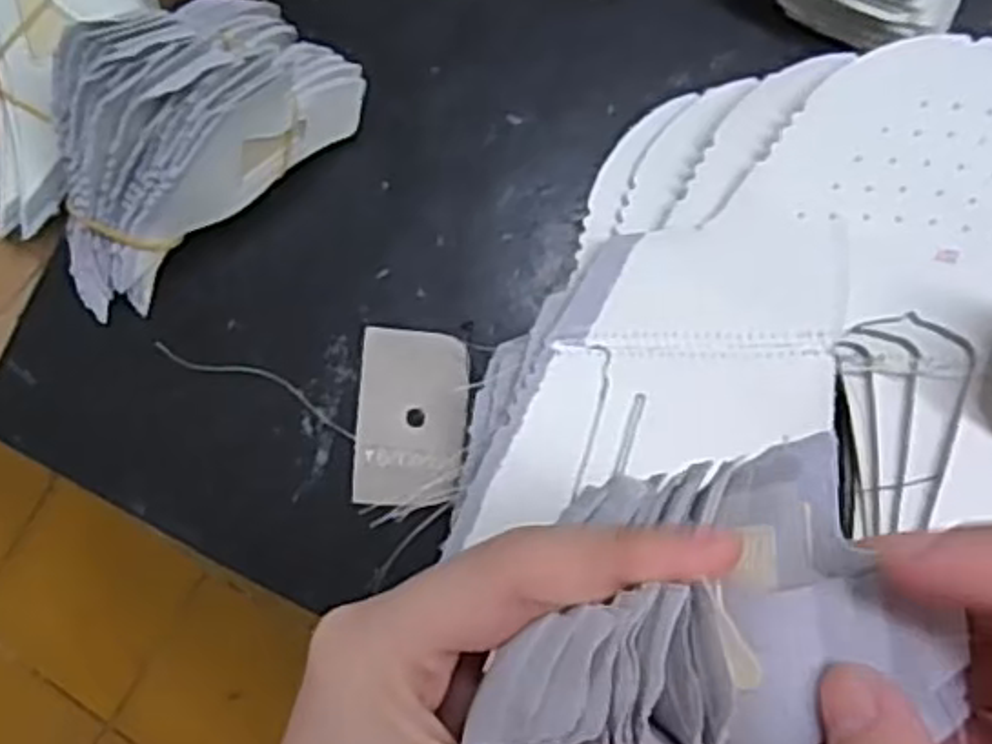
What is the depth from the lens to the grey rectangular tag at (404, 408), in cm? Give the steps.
Opposite edges: (416, 330), (402, 514)
True span parallel to the image plane ≈ 5.4 cm
Apparent span = √((416 - 402)² + (514 - 330)²) = 185 px
Focal length ≈ 1060 px
Depth = focal length × true span / apparent span = 1060 × 5.4 / 185 = 30.9 cm
